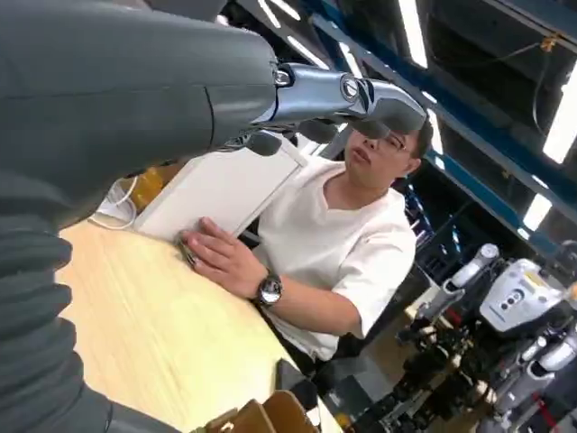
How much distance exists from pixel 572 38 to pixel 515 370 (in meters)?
1.803

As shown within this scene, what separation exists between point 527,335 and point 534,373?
167 mm

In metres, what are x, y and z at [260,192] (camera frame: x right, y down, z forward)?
(-0.048, -0.042, 0.703)

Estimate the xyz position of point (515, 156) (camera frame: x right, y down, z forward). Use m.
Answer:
(2.452, -0.649, 4.011)

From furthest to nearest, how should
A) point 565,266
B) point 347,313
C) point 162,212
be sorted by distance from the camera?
point 565,266 > point 347,313 > point 162,212

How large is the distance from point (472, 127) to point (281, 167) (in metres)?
4.260

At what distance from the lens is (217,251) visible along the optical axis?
0.667 meters

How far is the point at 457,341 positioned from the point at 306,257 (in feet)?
4.549

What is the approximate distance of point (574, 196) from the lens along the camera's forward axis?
145.24 inches

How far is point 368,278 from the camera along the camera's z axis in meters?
0.859

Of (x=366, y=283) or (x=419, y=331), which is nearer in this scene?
(x=366, y=283)

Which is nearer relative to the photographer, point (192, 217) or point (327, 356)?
point (192, 217)

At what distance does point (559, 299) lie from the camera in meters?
1.675

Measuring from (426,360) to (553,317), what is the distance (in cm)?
64.9

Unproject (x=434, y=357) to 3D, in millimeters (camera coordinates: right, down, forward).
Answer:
(765, 742, 1981)

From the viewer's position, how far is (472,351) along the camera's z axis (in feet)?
6.096

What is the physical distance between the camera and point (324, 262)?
0.945 m

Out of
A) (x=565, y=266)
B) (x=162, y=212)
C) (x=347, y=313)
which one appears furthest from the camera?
(x=565, y=266)

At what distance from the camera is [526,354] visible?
1663 mm

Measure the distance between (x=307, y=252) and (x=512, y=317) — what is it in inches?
51.68

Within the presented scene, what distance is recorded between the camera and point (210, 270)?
0.655 meters

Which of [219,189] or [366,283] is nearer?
[219,189]

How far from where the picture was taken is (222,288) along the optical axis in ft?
2.226
